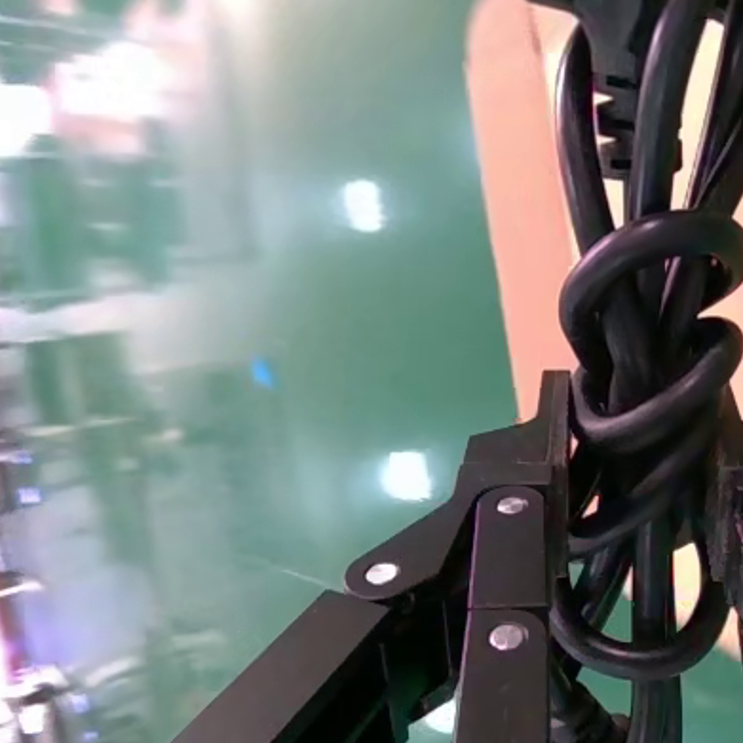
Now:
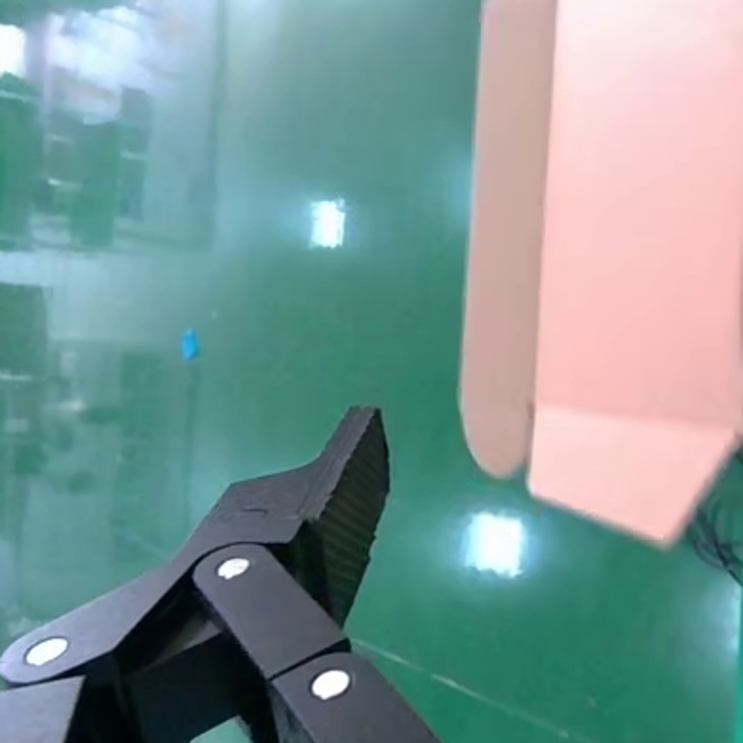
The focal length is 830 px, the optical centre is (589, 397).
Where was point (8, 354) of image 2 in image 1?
[102, 400]
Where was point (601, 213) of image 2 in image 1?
hidden
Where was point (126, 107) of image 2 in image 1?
[149, 137]
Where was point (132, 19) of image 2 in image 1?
[134, 52]
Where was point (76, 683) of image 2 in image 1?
on the gripper
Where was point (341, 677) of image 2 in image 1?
on the gripper
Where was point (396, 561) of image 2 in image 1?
hidden
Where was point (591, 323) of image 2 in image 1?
hidden
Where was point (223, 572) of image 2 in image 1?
on the gripper
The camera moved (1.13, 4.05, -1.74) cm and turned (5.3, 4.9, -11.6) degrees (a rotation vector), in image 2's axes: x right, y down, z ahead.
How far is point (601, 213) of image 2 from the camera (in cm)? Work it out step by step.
Same point in image 1: hidden, so can't triangulate
Depth: about 38.2 cm
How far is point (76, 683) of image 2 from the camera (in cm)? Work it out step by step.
Same point in image 1: it moves with the camera, so can't triangulate
Depth: about 8.9 cm
